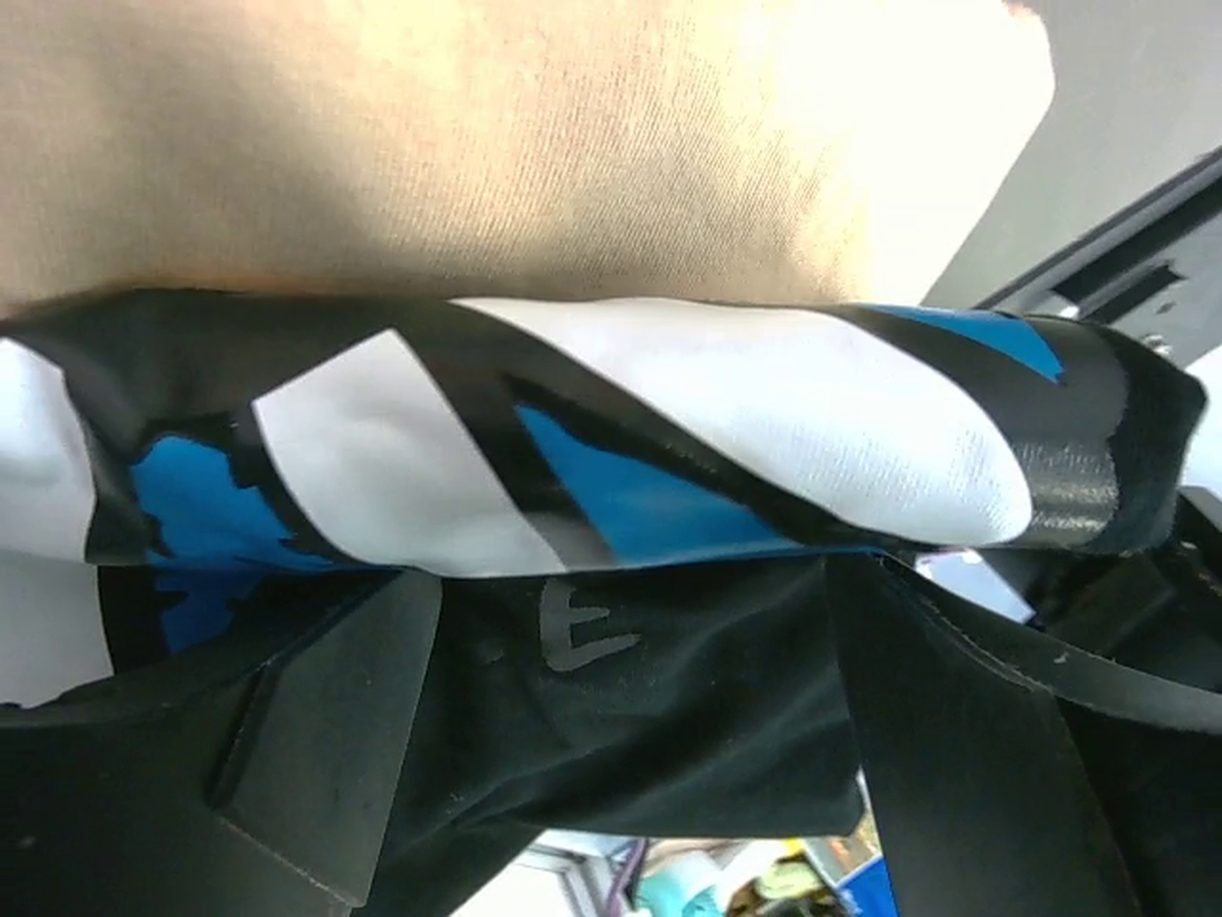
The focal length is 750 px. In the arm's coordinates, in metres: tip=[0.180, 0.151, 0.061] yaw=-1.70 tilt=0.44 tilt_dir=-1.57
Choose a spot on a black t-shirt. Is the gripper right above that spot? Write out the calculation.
Black t-shirt: pixel (631, 440)
Where the gripper would land: (533, 393)
Offset right in the image ≈ -0.011 m (measured parallel to the ground, though from here the point appears right of the landing spot)
Offset up in the image ≈ 0.063 m (measured parallel to the ground, though from here the point appears below the landing spot)
Image right, in the arm's axes = (cos(yaw), sin(yaw)) = (cos(-1.70), sin(-1.70)) = (-0.129, -0.992)
Image up, in the arm's axes = (-sin(yaw), cos(yaw)) = (0.992, -0.129)
Move = offset right * image right + offset up * image up = -0.011 * (-0.129, -0.992) + 0.063 * (0.992, -0.129) = (0.064, 0.003) m
Target = tip + move = (0.180, 0.151) + (0.064, 0.003) = (0.244, 0.154) m
Distance to move = sqrt(0.064^2 + 0.003^2) = 0.064 m
Lined up (within 0.02 m)? 0.064 >= 0.02, so no
